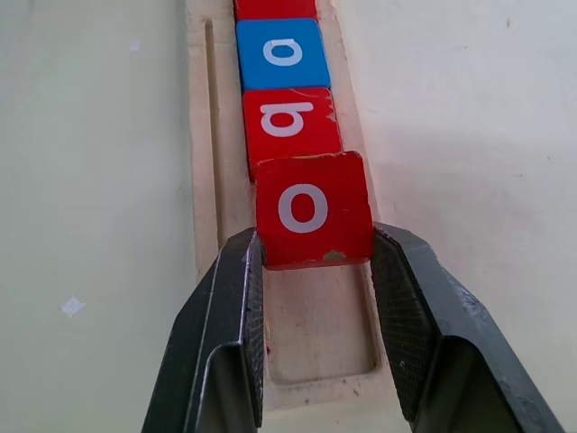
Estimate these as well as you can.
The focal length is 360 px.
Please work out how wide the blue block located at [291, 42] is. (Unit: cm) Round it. 3 centimeters
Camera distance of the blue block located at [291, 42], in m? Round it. 0.13 meters
